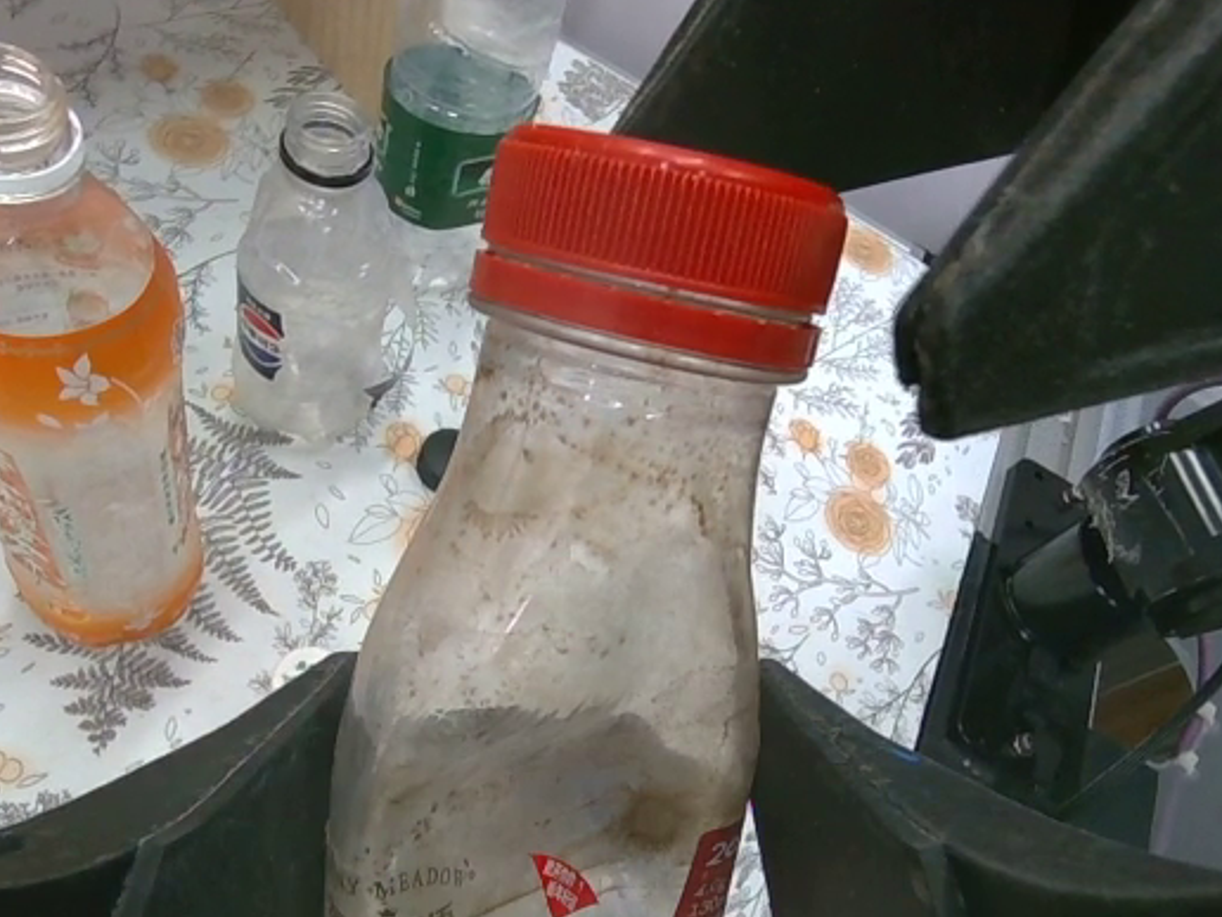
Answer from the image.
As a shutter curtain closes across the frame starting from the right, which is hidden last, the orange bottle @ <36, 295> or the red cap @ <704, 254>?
The orange bottle

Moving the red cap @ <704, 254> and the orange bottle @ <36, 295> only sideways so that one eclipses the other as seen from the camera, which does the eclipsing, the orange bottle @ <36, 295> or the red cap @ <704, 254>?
The red cap

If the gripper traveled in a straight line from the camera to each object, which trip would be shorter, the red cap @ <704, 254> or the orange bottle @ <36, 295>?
The red cap

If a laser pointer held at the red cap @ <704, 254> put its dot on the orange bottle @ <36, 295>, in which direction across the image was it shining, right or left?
Left

